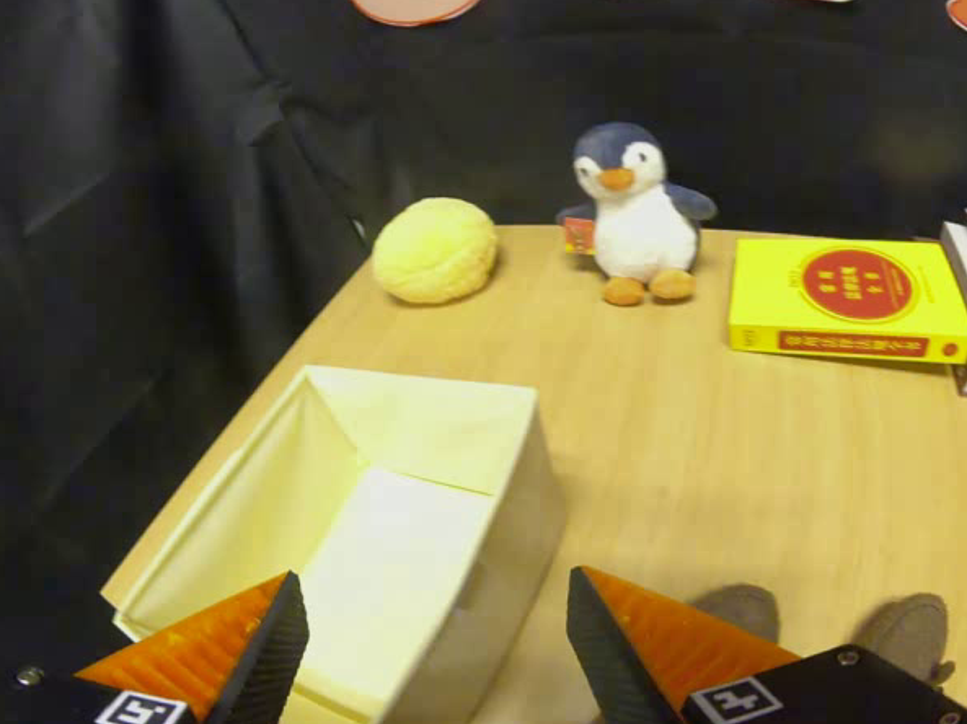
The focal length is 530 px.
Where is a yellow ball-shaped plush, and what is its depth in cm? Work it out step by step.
Pixel: (434, 250)
Endpoints: (372, 251), (499, 251)
Span in the image = 499 - 372 = 127 px
True span ≈ 16.1 cm
Distance = focal length × true span / span in the image = 530 × 16.1 / 127 = 67.2 cm
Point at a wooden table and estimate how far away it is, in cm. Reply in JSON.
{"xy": [783, 473], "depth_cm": 36.7}
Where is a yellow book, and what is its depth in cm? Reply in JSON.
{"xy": [847, 302], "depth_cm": 40.3}
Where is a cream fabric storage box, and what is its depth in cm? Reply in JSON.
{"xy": [410, 524], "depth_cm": 45.1}
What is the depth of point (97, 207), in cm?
73.9
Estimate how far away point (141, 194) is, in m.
0.80
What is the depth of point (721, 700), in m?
0.06
